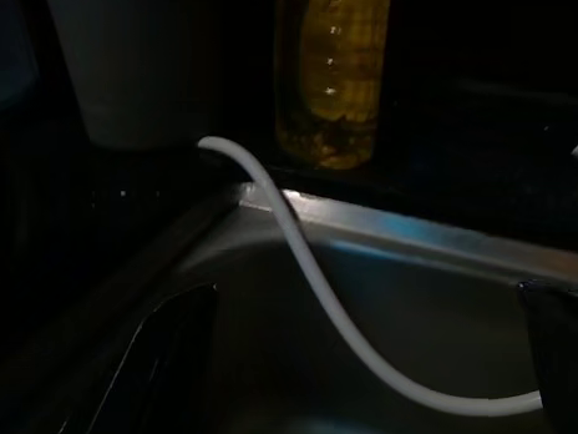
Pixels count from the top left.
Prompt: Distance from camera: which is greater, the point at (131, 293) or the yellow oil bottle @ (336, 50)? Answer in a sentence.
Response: I think the yellow oil bottle @ (336, 50).

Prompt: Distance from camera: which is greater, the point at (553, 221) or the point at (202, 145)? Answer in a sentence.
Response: I think the point at (202, 145).

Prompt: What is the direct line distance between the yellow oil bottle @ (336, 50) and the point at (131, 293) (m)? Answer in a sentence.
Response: They're about 0.202 m apart.

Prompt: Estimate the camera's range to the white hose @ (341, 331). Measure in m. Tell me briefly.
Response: 0.321 m, roughly.

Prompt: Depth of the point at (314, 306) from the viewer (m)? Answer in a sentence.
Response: I'd estimate 0.342 m.

